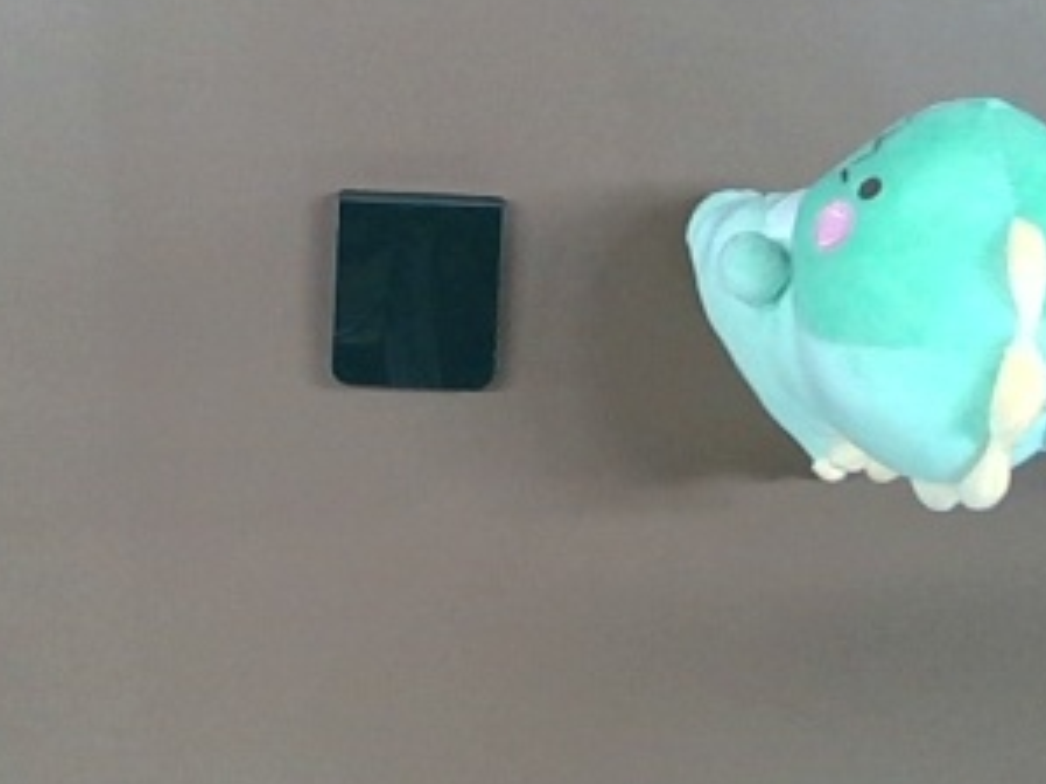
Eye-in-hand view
Q1. Width across the phone at pixel (414, 288), please.
(1) 4cm
(2) 7cm
A1. 2

Q2. Quick one: depth of the plush at pixel (928, 295)?
(1) 42cm
(2) 11cm
(3) 22cm
A2. 1

Q3. What depth does the camera see the phone at pixel (414, 288) at?
(1) 59cm
(2) 25cm
(3) 38cm
(4) 16cm
A3. 1

